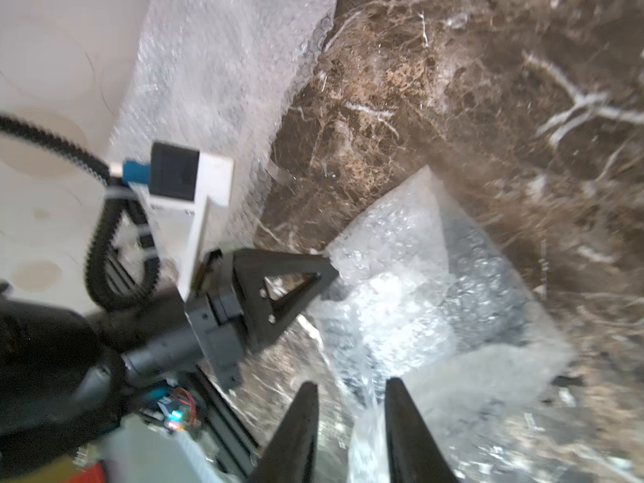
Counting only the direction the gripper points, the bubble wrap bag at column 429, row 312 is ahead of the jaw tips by 96 millimeters.
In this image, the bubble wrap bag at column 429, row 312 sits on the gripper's right.
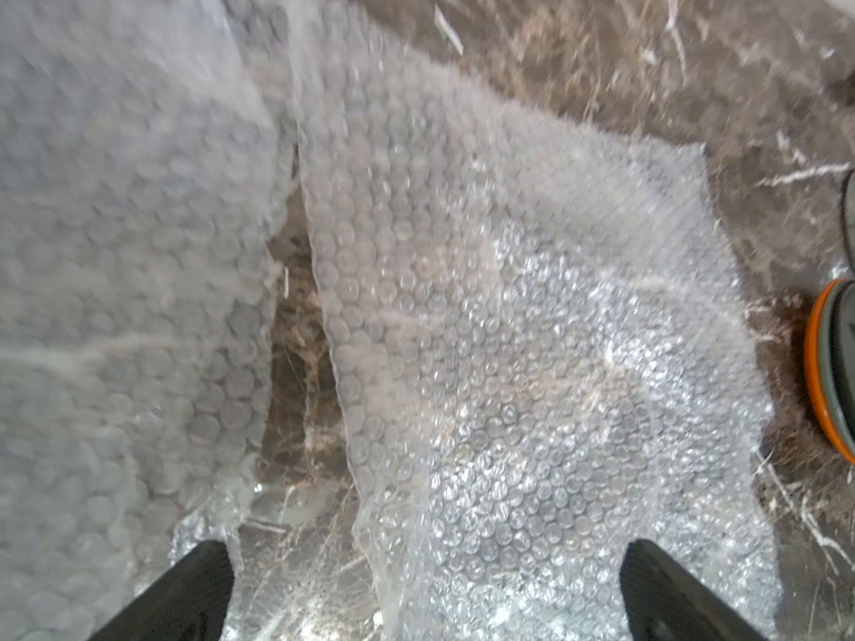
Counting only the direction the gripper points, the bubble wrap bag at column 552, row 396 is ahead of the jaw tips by 124 millimeters.
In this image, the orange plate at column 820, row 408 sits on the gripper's right.
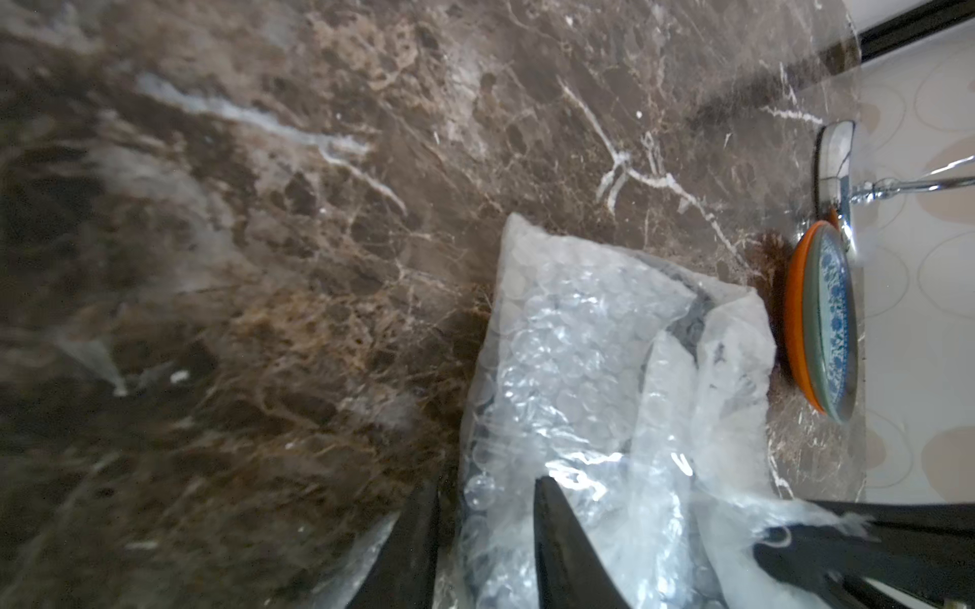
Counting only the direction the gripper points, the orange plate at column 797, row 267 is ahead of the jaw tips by 178 millimeters.
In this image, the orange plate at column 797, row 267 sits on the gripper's right.
